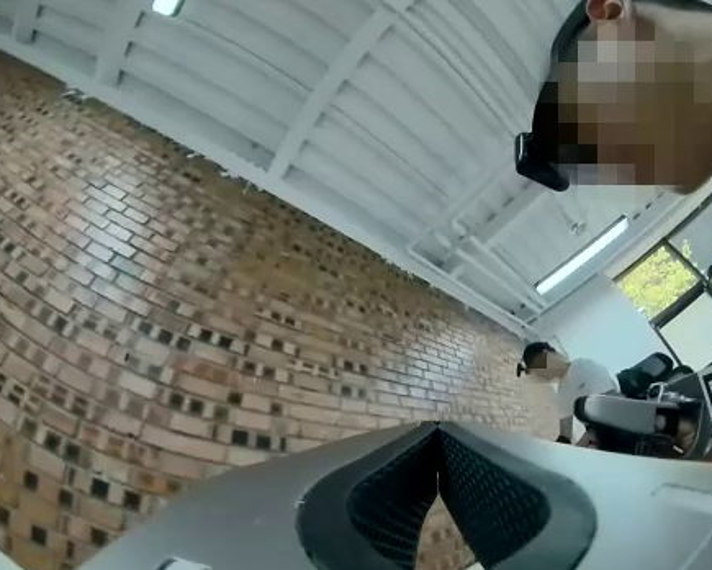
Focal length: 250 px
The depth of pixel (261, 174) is 1.6 m.
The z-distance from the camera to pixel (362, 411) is 1.0 m.
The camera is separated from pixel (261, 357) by 0.9 m.
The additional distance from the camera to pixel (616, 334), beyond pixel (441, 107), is 0.3 m.
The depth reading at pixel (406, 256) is 2.0 m.
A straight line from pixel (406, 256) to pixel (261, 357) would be 1.4 m long.
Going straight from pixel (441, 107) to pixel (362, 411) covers 2.0 m.
